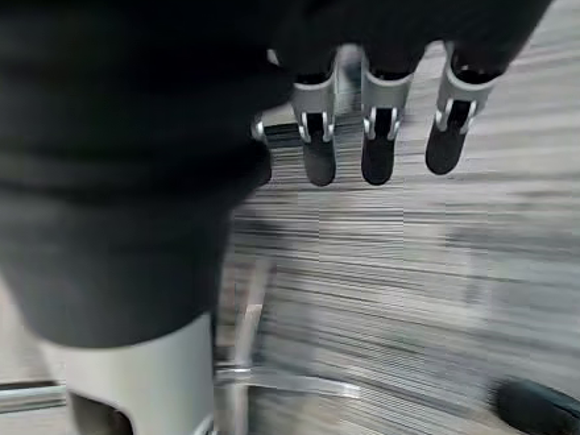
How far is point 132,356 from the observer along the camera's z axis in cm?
6.2

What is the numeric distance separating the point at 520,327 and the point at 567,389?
3.44 inches

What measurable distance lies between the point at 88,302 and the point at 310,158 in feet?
0.40

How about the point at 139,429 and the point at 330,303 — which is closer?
the point at 139,429

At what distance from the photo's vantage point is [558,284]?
51.3 centimetres

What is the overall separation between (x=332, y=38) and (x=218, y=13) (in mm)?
23

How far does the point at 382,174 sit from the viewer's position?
18.7 centimetres

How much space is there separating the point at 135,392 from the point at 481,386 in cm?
58.1

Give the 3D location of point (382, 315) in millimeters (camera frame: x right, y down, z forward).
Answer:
(145, 153, 629)

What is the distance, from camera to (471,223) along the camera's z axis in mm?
587

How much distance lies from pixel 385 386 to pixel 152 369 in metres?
0.61

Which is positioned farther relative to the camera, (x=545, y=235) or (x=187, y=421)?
(x=545, y=235)

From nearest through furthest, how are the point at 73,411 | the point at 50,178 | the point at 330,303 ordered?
the point at 50,178 → the point at 73,411 → the point at 330,303

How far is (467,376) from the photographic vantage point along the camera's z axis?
1.786 feet

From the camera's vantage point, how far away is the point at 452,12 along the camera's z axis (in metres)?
0.07

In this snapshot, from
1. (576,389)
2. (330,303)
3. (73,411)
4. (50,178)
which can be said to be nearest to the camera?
(50,178)

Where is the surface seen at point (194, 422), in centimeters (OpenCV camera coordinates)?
(-1.9, 4.2, 8.1)

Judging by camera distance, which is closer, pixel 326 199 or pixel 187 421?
pixel 187 421

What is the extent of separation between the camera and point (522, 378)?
20.01 inches

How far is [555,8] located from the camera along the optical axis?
59.0 centimetres

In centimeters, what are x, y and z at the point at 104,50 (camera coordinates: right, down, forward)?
(-1.8, -1.6, 4.2)

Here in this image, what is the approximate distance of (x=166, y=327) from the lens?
0.06 m

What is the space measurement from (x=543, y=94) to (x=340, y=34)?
623 mm
